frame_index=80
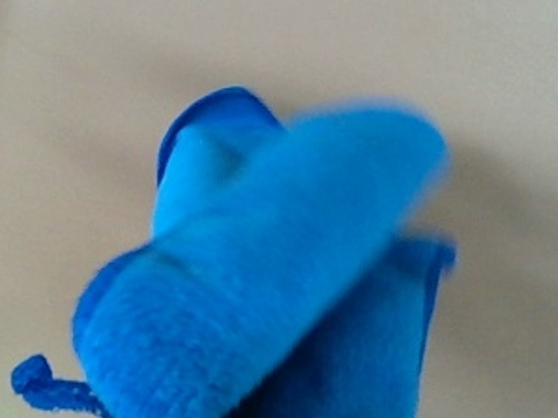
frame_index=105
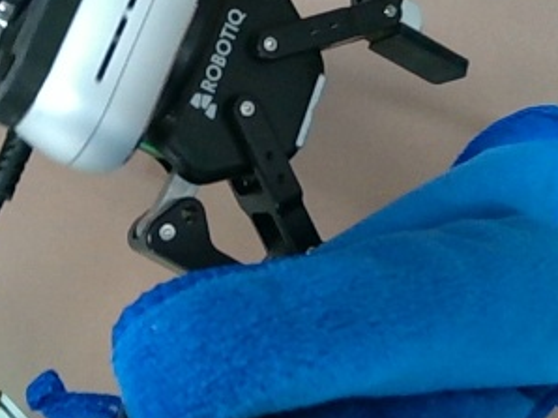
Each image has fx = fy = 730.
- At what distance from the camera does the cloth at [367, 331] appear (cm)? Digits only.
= 14.4
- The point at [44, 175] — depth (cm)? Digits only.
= 82.9
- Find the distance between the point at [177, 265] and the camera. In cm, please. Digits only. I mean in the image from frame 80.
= 15.7
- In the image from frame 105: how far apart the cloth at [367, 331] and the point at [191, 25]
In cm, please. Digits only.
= 14.8
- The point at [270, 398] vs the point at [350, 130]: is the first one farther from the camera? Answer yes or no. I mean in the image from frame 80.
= No.
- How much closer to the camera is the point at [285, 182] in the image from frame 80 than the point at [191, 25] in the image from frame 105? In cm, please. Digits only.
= 6.3
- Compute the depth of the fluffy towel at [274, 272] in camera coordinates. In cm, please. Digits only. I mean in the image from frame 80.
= 16.5
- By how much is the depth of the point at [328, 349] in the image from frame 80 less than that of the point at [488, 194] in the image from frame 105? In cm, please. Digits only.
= 3.7
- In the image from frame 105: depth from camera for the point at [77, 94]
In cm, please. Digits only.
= 20.6
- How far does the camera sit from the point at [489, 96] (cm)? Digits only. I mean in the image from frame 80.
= 52.0
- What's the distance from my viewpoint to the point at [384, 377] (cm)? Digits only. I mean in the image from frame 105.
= 14.5
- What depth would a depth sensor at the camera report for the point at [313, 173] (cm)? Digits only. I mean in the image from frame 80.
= 19.6
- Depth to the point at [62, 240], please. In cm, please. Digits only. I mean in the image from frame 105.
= 81.6
